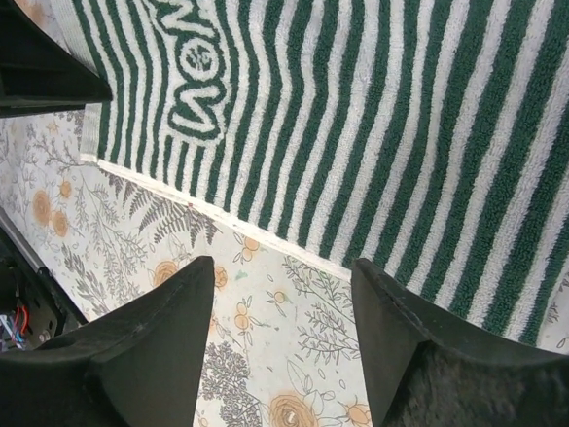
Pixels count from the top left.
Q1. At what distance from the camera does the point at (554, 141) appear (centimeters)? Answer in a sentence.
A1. The point at (554, 141) appears at a camera distance of 19.0 centimeters.

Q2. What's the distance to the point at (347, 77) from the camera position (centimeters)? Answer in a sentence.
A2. Looking through the camera, the point at (347, 77) is about 23.4 centimeters away.

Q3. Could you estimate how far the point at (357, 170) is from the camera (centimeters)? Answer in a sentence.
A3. In this image, the depth of the point at (357, 170) is roughly 24.3 centimeters.

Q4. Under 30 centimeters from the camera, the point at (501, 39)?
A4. yep

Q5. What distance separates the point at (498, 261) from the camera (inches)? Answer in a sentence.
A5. Seen from the camera, the point at (498, 261) lies at a depth of 8.3 inches.

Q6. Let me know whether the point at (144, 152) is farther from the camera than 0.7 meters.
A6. nope

